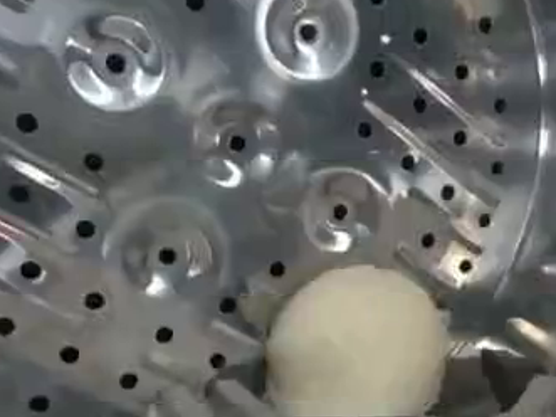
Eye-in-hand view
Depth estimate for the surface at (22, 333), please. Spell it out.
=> twenty-one centimetres
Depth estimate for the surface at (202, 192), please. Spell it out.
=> twenty-two centimetres
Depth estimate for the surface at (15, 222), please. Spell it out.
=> twenty-one centimetres
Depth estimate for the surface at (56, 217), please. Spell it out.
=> twenty-one centimetres
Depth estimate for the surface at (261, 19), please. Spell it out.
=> twenty-one centimetres
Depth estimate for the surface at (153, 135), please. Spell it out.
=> twenty-one centimetres
